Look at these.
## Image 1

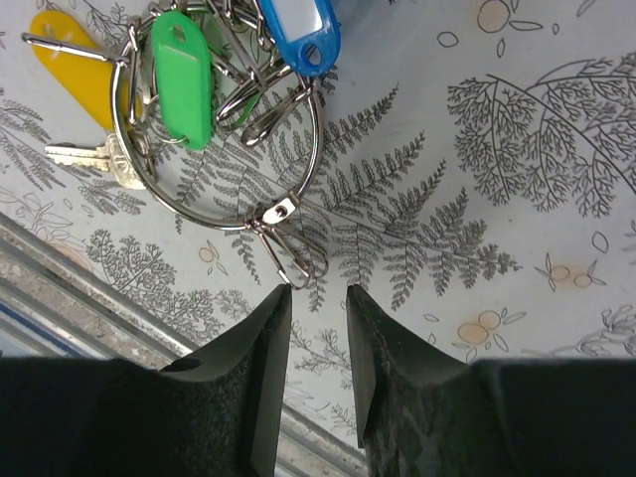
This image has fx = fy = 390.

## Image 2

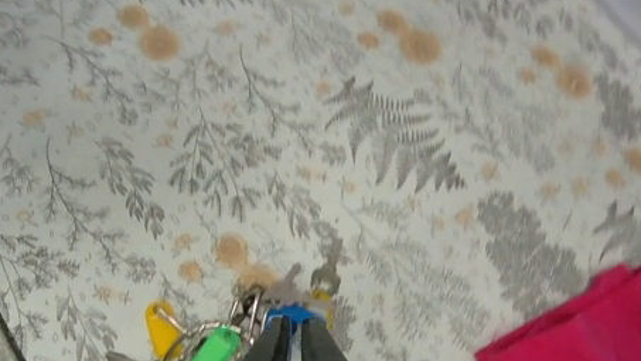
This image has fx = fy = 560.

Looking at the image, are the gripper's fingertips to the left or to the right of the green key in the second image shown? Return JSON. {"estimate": "right"}
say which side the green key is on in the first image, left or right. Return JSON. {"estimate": "left"}
